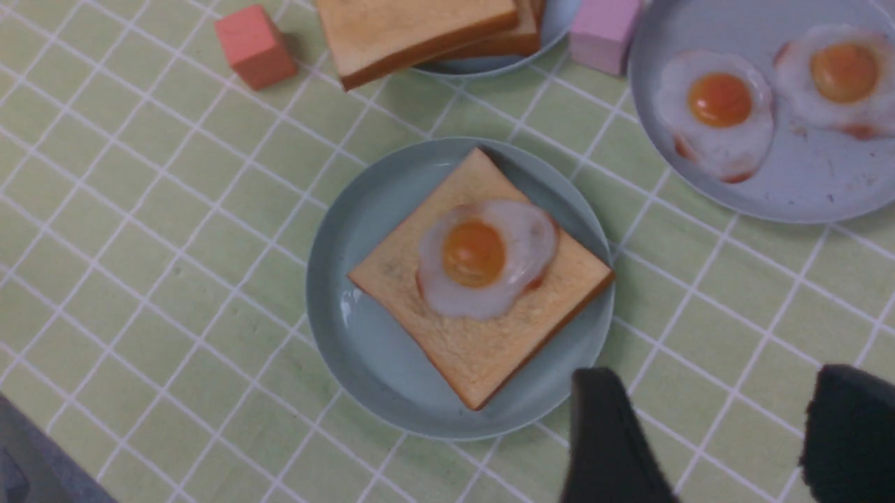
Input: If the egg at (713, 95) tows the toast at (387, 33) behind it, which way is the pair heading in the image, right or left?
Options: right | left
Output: right
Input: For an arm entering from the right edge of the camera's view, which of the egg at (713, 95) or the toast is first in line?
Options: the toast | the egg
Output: the egg
